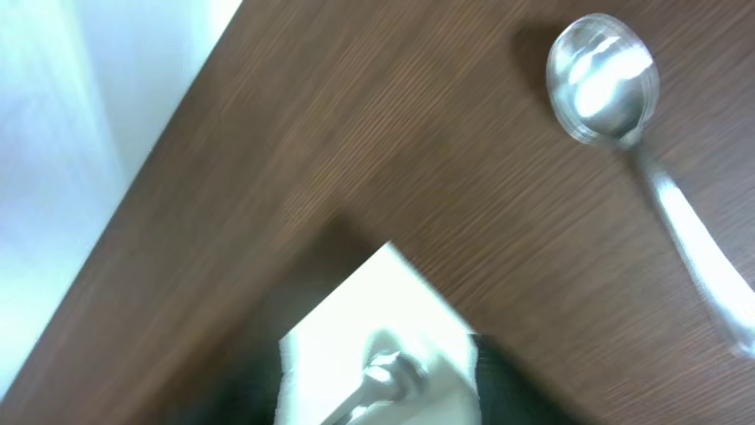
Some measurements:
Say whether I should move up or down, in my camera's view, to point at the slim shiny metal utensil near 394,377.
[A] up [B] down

B

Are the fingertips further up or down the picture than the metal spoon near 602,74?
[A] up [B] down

B

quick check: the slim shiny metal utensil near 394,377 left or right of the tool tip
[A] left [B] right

B

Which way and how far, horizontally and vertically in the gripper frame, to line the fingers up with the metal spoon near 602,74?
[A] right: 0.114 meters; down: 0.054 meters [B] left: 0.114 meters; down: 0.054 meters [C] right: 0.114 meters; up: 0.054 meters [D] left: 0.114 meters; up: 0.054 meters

C

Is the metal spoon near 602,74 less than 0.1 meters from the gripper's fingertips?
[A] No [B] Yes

A

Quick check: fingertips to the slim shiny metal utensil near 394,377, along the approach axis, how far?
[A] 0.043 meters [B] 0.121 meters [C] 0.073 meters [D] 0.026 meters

B

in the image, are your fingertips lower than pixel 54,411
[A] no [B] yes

A

